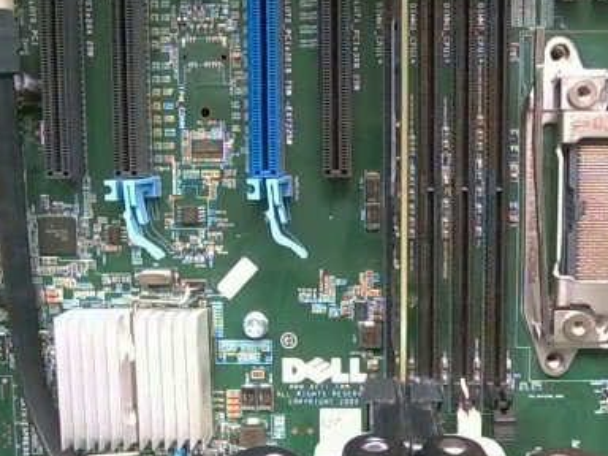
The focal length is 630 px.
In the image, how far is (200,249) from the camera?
19.8cm

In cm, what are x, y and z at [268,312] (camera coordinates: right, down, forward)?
(-1.1, 2.6, 19.8)

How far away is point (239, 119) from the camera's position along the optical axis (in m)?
0.19

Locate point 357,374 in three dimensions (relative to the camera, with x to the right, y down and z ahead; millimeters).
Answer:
(17, 46, 197)

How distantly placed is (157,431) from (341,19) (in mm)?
134

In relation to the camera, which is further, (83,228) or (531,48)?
(83,228)

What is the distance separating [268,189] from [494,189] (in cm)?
6.8

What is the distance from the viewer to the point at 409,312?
0.19 metres

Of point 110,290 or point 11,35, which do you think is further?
point 110,290

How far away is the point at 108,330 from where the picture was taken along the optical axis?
192 millimetres

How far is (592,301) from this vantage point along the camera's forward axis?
181mm

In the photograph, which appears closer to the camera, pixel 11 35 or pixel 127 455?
pixel 11 35

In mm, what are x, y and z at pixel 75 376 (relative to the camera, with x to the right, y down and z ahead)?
(-68, 44, 195)

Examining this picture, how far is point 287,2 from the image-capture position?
18.7 centimetres

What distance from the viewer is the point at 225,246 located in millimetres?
197

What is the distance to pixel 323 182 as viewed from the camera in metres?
0.19

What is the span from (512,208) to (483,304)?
0.101 feet

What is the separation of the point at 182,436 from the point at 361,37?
0.434 ft

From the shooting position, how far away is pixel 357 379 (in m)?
0.20

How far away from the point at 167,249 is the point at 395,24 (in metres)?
0.10

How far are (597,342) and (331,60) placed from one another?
11.7 cm
